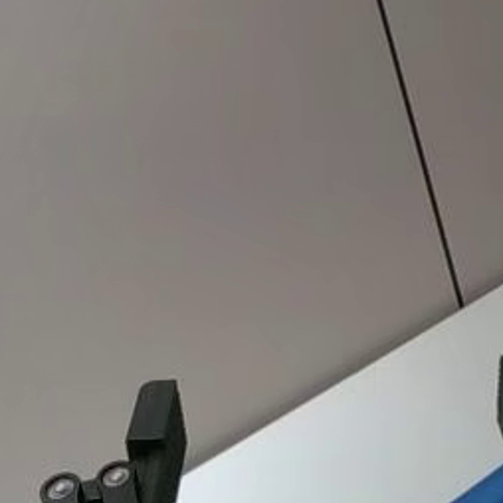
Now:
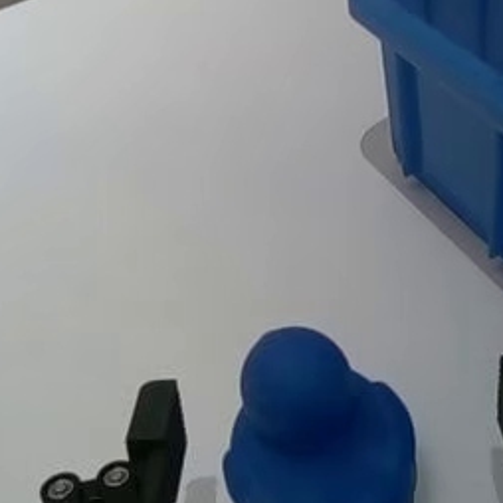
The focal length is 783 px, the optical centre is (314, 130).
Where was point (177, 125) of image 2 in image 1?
out of view
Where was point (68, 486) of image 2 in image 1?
on the gripper
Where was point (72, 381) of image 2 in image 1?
out of view
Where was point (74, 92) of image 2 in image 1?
out of view
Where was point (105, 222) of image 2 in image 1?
out of view
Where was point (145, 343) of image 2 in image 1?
out of view
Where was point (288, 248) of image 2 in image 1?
out of view
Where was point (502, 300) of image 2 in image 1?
out of view
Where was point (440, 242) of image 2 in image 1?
out of view
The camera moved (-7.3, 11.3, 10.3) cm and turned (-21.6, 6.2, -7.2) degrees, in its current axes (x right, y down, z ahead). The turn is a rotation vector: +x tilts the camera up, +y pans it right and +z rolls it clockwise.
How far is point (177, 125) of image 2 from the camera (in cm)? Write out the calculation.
In image 1: out of view, so can't triangulate
Depth by eye ≈ 31.3 cm
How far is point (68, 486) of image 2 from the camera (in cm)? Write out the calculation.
In image 1: it moves with the camera, so can't triangulate
Depth by eye ≈ 14.9 cm
